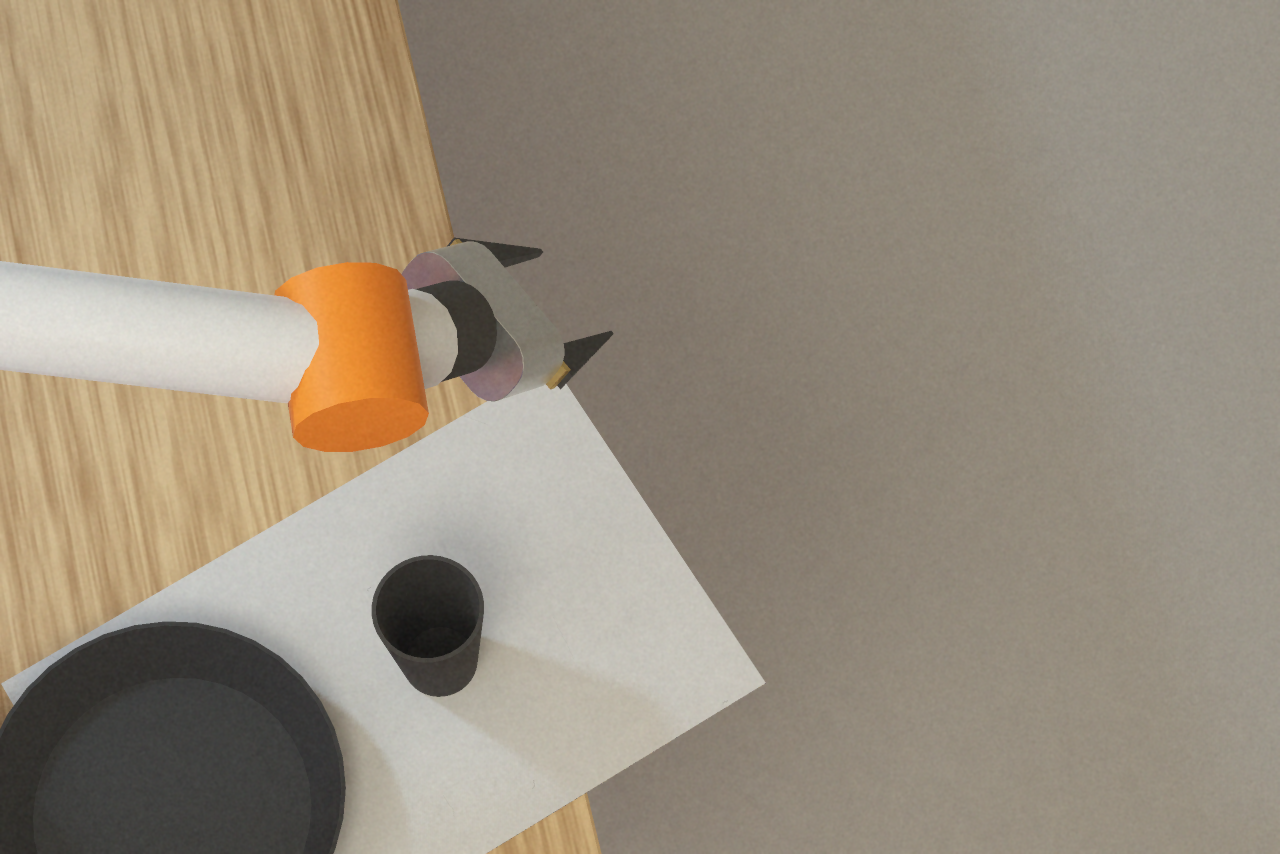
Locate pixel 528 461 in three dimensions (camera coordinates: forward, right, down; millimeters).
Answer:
(2305, -77, 24)

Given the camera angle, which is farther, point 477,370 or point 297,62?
point 297,62

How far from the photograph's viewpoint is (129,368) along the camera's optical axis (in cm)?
193.4

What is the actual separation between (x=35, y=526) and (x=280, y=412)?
0.611 feet

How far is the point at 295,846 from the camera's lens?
2.204 m

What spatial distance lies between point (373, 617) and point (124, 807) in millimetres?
227

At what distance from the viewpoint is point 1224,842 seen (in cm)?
289.7

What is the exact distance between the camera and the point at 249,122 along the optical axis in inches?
94.65

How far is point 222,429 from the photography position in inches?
91.27

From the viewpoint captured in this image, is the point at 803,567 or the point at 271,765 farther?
the point at 803,567

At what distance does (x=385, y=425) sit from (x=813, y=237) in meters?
1.185

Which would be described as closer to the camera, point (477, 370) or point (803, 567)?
point (477, 370)

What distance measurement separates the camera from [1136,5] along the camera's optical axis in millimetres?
3195

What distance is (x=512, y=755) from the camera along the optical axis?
2.229 meters

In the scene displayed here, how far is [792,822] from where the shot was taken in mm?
2908

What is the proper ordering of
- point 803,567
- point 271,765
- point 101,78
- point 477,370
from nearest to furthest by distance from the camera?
point 477,370
point 271,765
point 101,78
point 803,567

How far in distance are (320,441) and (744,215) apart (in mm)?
1188

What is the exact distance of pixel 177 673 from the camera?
88.38 inches

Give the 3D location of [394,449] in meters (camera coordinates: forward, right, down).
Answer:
(2.311, -0.171, 0.016)

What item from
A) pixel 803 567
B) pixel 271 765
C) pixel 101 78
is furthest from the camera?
pixel 803 567

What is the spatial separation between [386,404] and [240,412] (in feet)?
1.290

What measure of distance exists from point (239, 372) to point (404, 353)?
9.8 cm

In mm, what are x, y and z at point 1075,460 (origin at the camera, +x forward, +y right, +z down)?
(3027, 397, 31)
